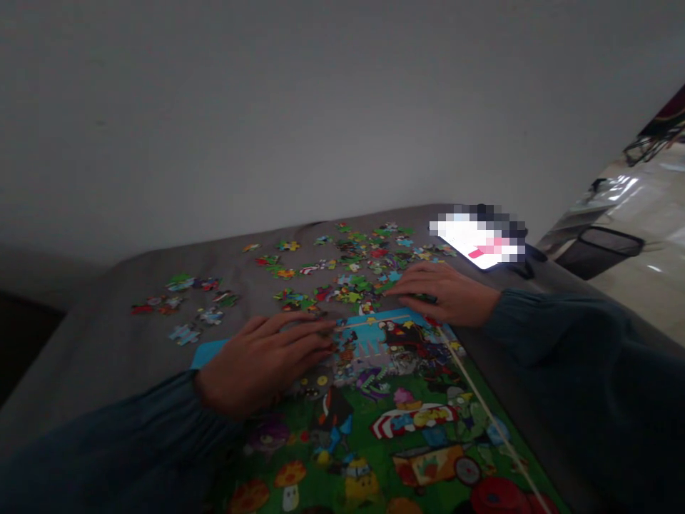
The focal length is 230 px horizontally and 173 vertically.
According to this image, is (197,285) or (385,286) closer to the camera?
(385,286)

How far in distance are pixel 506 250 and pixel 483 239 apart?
0.105 m

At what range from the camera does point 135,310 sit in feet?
1.132

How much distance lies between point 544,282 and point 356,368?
30.7 cm

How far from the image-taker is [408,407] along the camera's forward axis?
20.8 cm

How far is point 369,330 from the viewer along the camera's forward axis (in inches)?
10.97

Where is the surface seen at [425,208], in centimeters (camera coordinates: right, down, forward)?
(17.7, -13.9, 47.5)

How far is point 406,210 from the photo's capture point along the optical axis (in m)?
0.478

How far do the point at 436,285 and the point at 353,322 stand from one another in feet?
0.406

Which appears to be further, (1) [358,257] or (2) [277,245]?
(2) [277,245]

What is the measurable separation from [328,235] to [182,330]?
0.928 feet

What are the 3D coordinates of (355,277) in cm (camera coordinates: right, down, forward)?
(2.1, 4.3, 35.1)

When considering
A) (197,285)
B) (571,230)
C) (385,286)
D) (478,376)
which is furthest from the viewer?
(571,230)

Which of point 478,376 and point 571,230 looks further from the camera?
point 571,230

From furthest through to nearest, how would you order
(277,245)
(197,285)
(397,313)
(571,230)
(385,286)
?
(571,230) → (277,245) → (197,285) → (385,286) → (397,313)

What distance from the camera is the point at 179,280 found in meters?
0.379

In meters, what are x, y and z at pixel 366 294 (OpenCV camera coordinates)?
(0.035, 0.072, 0.325)

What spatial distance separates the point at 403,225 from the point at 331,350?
31.9cm

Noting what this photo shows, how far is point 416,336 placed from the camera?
0.266 metres

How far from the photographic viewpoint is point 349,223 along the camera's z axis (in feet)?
1.536

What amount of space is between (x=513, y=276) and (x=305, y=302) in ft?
1.018

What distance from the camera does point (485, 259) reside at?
35.1 centimetres

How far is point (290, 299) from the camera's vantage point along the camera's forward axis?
0.330 metres
